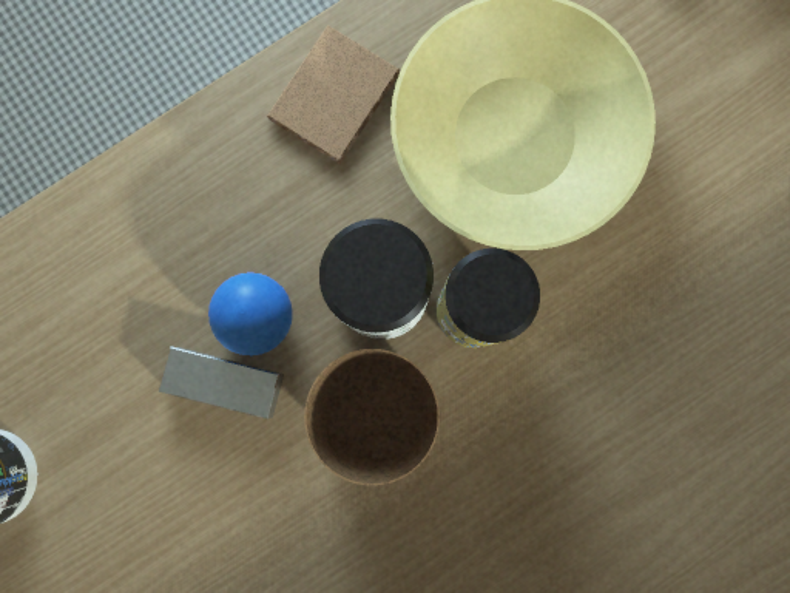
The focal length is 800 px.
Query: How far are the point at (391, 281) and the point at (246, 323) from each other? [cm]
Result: Approx. 11.8 centimetres.
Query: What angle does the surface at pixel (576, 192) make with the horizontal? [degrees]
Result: Approx. 38 deg.
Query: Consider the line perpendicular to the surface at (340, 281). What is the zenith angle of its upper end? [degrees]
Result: Approx. 0 deg.
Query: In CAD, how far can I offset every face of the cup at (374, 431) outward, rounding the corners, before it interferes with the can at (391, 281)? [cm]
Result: Approx. 0.9 centimetres.
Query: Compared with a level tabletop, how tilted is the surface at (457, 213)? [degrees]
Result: Approx. 46 deg.
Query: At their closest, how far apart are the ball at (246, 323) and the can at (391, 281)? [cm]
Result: Approx. 3.0 centimetres.
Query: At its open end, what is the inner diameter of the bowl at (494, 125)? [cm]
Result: Approx. 17.2 centimetres.
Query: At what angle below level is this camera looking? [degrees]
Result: Approx. 85 deg.
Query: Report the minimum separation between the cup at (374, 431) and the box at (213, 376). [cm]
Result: Approx. 3.3 centimetres.
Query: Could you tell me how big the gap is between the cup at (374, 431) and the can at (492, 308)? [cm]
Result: Approx. 3.1 centimetres.
